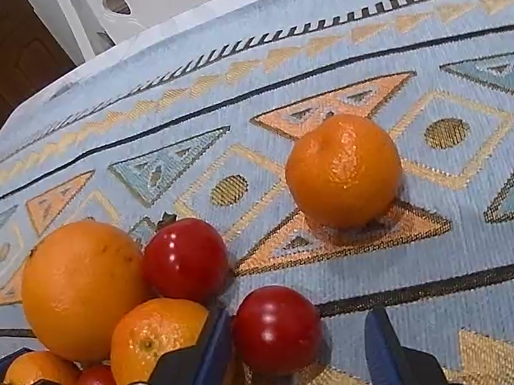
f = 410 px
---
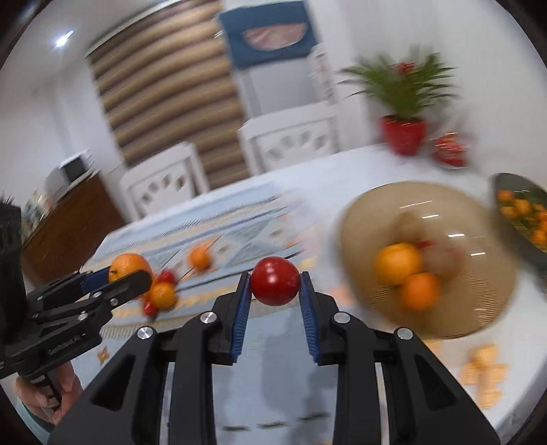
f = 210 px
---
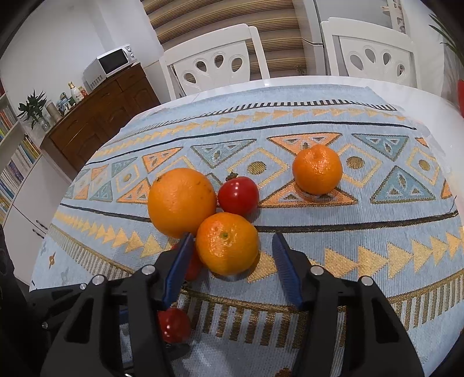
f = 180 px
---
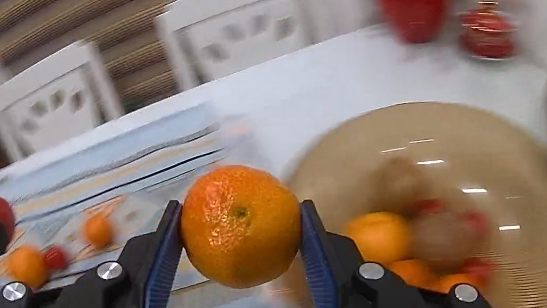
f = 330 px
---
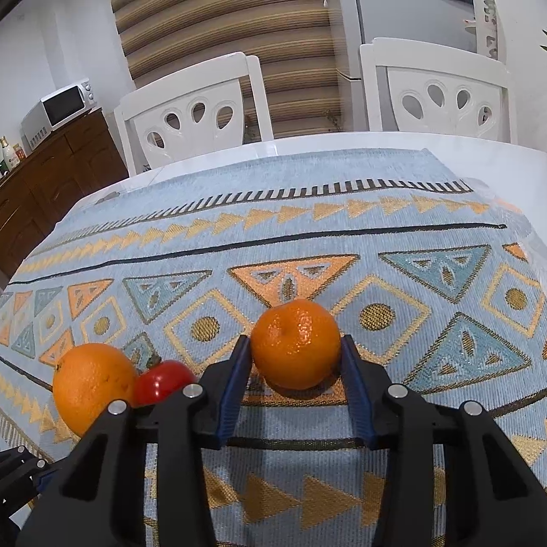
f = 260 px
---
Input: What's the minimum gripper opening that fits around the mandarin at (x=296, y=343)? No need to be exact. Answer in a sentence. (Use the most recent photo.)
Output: The true width of the mandarin at (x=296, y=343) is 4 centimeters.
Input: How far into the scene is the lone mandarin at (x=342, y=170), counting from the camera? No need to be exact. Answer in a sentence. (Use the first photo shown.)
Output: Looking through the camera, the lone mandarin at (x=342, y=170) is about 13 centimeters away.
